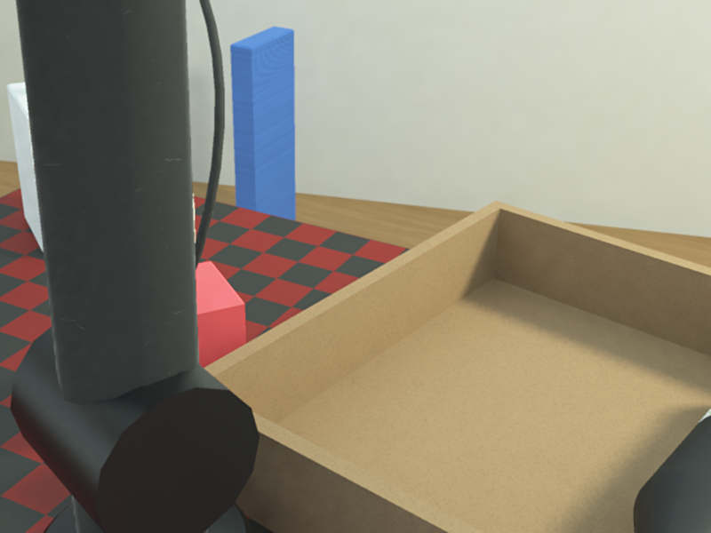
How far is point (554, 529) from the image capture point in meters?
0.683

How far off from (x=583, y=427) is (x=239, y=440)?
320 mm

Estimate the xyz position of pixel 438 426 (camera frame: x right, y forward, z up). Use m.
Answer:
(0.062, 0.780, -0.119)

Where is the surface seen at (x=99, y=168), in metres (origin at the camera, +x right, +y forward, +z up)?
(-0.116, 0.474, 0.044)

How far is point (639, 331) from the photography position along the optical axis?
2.978ft

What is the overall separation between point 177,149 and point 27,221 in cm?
64.7

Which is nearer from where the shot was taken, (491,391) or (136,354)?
(136,354)

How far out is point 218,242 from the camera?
105.2 cm

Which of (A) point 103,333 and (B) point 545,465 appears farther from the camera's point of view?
(B) point 545,465

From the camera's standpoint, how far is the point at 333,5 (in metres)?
3.025

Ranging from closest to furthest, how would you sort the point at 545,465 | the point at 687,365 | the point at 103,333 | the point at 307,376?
the point at 103,333 → the point at 545,465 → the point at 307,376 → the point at 687,365

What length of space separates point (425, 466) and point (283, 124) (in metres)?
2.204

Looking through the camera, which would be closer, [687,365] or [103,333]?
[103,333]

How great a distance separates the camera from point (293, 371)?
0.777m

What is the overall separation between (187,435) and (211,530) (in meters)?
0.116

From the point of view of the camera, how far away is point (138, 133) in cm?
47.2

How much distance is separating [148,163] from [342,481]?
23.6 centimetres

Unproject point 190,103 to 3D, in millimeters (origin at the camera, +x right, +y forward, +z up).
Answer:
(-512, 3264, 507)

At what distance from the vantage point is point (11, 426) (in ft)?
2.542

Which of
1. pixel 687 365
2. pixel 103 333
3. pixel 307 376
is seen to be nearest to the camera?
pixel 103 333

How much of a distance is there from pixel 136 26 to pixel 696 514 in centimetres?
39.2

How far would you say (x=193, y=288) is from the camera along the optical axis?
21.29 inches

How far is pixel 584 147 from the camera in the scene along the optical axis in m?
3.051
